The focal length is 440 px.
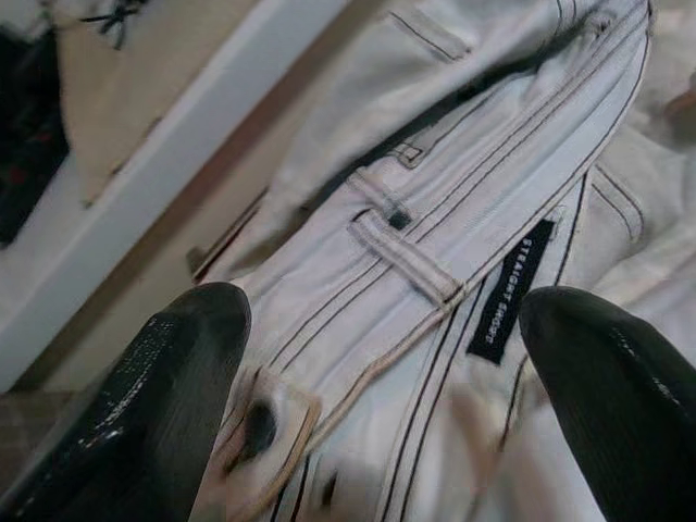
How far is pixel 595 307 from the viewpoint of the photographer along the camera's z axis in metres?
0.08

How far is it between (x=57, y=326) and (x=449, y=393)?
0.33 metres

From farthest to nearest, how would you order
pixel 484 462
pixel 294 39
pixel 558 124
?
pixel 294 39
pixel 558 124
pixel 484 462

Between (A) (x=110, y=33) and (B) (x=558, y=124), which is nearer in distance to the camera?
(B) (x=558, y=124)

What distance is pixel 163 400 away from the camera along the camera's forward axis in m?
0.06

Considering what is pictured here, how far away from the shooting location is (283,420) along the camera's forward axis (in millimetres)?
150

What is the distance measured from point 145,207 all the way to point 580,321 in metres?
0.33

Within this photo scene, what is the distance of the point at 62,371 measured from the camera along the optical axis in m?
0.39

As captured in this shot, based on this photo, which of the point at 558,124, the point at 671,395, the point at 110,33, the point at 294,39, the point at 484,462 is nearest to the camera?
the point at 671,395

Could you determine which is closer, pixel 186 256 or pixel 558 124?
pixel 558 124

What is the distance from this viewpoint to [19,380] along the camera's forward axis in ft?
1.19

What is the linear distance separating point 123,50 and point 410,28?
16.92 inches

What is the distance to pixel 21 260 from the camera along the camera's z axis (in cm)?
40.4

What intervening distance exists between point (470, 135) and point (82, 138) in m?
0.39

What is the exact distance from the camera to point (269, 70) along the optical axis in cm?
31.7

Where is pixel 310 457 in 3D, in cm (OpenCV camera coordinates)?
(-1.4, 6.6, 15.1)

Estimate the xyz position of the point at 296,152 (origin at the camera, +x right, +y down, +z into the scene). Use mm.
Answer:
(-30, -61, 244)

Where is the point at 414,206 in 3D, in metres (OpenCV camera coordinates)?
(0.026, -0.024, 0.184)

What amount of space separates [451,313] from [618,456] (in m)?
0.11

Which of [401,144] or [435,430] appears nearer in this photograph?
[435,430]

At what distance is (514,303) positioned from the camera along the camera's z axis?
0.562ft

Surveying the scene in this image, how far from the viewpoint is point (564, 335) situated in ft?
0.28
